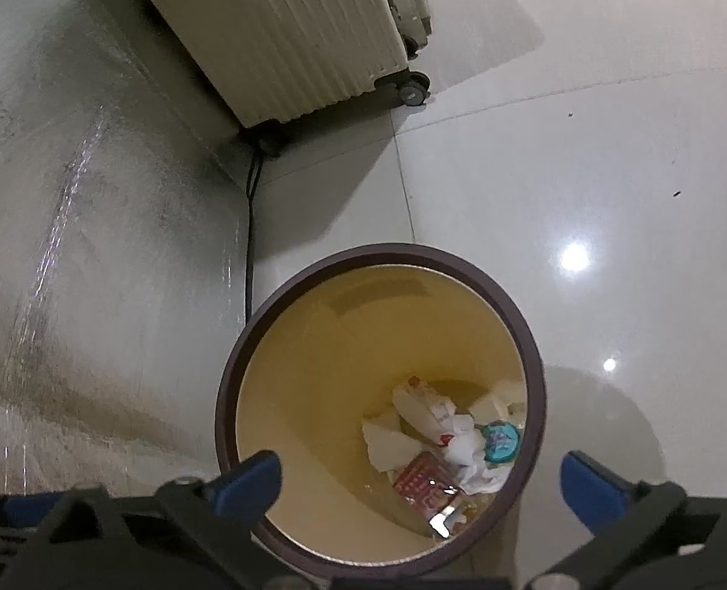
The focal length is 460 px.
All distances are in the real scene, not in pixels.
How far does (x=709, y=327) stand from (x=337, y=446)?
478 mm

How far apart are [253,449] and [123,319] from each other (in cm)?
22.7

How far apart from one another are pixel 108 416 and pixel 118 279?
151 millimetres

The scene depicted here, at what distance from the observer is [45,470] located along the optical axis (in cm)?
30.8

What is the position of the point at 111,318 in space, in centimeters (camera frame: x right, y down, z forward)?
(-27.2, 1.8, 44.0)

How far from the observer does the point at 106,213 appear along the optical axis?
0.469m

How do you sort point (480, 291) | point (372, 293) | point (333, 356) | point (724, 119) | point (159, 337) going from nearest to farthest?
point (480, 291) < point (372, 293) < point (333, 356) < point (159, 337) < point (724, 119)

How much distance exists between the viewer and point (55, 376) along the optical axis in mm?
352

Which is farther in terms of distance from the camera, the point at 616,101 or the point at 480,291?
the point at 616,101

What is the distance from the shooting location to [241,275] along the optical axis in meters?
0.711

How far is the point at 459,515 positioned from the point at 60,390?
1.384 ft

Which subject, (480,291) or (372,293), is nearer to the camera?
(480,291)

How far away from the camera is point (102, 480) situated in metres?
0.366

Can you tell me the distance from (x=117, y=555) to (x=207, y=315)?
578 mm

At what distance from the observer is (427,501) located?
45.9 centimetres

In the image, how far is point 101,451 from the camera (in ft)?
1.244

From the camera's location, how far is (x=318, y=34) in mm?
695

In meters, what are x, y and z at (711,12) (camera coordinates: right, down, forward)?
(0.793, -0.731, 0.710)

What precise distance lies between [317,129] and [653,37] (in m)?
0.746

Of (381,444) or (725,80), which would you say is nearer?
(381,444)

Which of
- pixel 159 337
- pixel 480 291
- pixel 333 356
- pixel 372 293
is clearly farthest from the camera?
pixel 159 337

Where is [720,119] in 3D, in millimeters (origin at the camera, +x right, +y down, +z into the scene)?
(597, -331, 574)

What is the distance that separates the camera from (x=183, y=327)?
554mm
